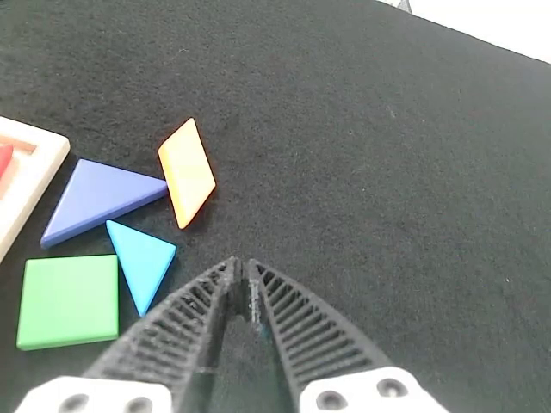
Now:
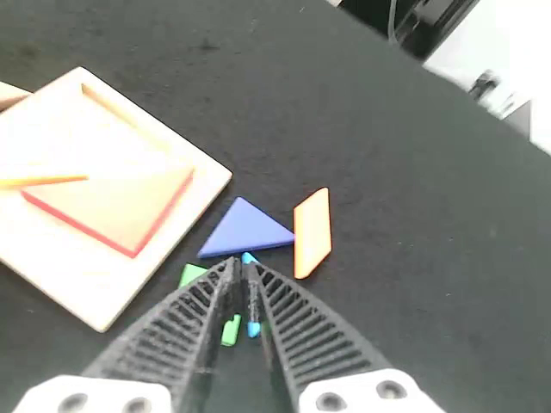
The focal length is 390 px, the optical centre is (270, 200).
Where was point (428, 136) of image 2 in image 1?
[299, 33]
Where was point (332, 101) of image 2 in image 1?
[176, 22]
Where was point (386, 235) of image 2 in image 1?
[279, 149]
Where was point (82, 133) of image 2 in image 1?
out of view
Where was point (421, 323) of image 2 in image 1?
[342, 228]
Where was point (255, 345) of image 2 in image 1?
hidden
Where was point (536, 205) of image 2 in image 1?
[432, 72]
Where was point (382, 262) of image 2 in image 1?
[282, 180]
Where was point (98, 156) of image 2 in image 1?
out of view
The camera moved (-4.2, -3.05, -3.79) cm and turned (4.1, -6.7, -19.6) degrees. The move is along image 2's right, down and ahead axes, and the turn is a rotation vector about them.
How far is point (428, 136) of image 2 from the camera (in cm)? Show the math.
Same point in image 1: (299, 33)
Lens distortion: small
Without the rotation = (299, 33) rotated by (-4.1, 6.7, 19.6) degrees = (393, 88)
Shift in y = 88 - 136 = -48 px
Pixels from centre = 88 - 200 = -112 px
Depth = (focal length * move down - pixels from centre * move ahead) / shift = (390 * (-3.05) - (-112) * (-3.79)) / (-48) = (-1189.5 - 424.48) / (-48) = -1613.98 / (-48) = 33.6 cm
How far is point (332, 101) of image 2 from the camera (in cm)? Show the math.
Same point in image 1: (176, 22)
Lens distortion: small
Without the rotation = (176, 22) rotated by (-4.1, 6.7, 19.6) degrees = (282, 44)
Shift in y = 44 - 101 = -57 px
Pixels from centre = 44 - 200 = -156 px
Depth = (focal length * move down - pixels from centre * move ahead) / shift = (390 * (-3.05) - (-156) * (-3.79)) / (-57) = (-1189.5 - 591.24) / (-57) = -1780.74 / (-57) = 31.2 cm
